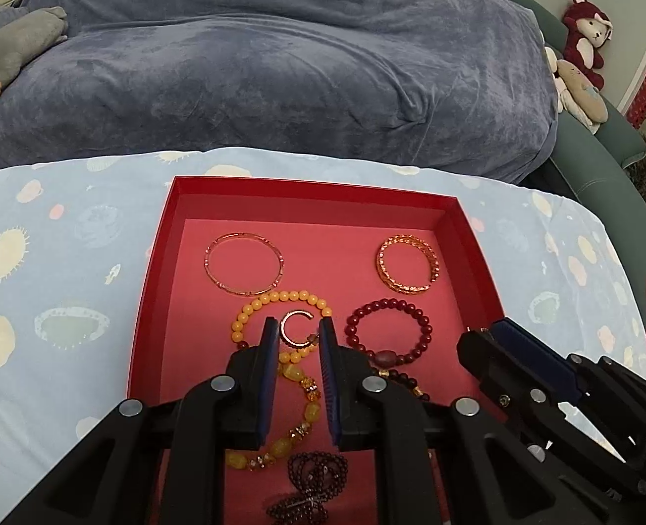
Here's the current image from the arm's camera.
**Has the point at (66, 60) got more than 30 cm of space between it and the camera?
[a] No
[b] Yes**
[b]

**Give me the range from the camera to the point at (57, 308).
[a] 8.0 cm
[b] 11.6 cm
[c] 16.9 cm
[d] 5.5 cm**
[c]

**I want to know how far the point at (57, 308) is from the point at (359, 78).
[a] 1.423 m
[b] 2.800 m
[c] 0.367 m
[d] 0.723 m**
[d]

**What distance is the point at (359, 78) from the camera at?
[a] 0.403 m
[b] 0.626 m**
[b]

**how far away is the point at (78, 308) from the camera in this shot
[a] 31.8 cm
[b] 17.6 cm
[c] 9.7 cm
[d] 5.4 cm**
[b]

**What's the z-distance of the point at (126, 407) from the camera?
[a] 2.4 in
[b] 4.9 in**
[a]

